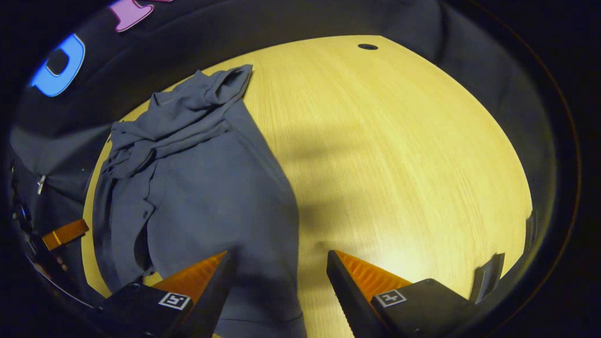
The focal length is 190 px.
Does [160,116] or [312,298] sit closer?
[312,298]

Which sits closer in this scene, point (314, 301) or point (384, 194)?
point (314, 301)

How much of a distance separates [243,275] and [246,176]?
0.136 m

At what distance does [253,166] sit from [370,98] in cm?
22.9

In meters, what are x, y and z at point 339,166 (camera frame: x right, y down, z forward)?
(0.048, -0.003, 0.221)

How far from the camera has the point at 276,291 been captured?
5.74 inches

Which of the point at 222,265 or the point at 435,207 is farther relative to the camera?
the point at 435,207

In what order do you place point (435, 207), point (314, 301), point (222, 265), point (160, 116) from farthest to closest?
1. point (160, 116)
2. point (435, 207)
3. point (314, 301)
4. point (222, 265)

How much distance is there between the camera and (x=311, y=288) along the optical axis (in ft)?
0.502

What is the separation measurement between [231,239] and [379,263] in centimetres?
16.4

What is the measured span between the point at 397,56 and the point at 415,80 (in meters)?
0.144

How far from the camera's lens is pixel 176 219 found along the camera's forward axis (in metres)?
0.198

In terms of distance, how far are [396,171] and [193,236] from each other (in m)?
0.264

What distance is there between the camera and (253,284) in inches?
5.86

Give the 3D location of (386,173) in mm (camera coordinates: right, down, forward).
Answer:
(104, 5, 206)

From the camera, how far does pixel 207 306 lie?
0.059m

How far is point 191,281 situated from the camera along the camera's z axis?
78 mm

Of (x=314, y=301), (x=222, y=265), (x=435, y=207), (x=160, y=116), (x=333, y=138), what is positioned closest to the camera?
(x=222, y=265)

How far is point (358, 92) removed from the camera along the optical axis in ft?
0.945

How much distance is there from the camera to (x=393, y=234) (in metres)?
0.168

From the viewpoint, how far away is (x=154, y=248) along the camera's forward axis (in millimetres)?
159

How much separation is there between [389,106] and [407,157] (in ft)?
0.362

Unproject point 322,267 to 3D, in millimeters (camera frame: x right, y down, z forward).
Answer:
(26, 113, 164)
